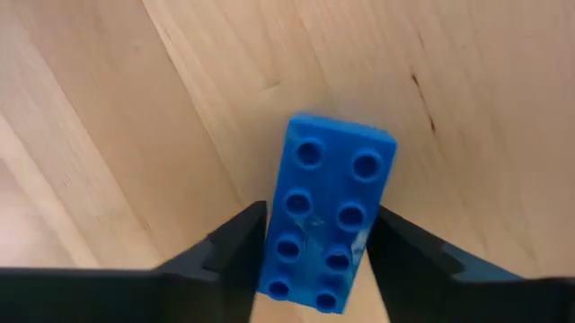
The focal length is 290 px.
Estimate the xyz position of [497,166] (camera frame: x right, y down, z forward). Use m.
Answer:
(0.082, 0.001, 0.113)

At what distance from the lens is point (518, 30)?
0.099m

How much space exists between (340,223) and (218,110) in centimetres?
7.0

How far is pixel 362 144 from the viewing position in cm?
8.2

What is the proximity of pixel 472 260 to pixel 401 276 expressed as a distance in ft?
0.063

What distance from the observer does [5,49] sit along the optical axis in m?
0.128

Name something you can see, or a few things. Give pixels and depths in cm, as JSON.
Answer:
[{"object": "blue block", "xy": [331, 215], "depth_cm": 8.8}]

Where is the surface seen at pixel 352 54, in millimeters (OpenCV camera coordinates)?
(24, -42, 112)

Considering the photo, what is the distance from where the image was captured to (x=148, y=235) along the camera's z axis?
143 mm

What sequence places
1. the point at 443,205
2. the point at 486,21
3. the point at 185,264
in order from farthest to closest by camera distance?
the point at 443,205, the point at 486,21, the point at 185,264

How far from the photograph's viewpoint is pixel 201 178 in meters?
0.131

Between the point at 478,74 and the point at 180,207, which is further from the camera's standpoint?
the point at 180,207

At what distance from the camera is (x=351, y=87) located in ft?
0.379

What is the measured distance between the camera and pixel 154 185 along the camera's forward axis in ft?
0.441

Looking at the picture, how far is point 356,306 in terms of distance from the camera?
0.140 meters

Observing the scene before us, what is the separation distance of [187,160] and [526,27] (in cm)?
13.8

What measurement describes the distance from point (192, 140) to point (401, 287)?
0.320 feet

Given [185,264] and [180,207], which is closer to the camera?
[185,264]
